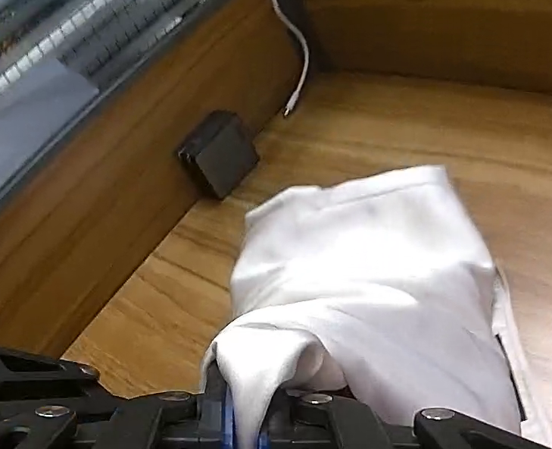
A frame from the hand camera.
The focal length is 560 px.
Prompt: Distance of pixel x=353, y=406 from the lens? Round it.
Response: Roughly 4 in from the viewpoint.

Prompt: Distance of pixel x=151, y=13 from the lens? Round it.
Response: Roughly 18 in from the viewpoint.

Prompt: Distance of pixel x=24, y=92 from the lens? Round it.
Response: Roughly 15 in from the viewpoint.

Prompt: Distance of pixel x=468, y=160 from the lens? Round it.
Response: Roughly 16 in from the viewpoint.

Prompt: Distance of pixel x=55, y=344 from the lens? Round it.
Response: Roughly 16 in from the viewpoint.

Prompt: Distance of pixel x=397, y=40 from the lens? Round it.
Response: Roughly 19 in from the viewpoint.

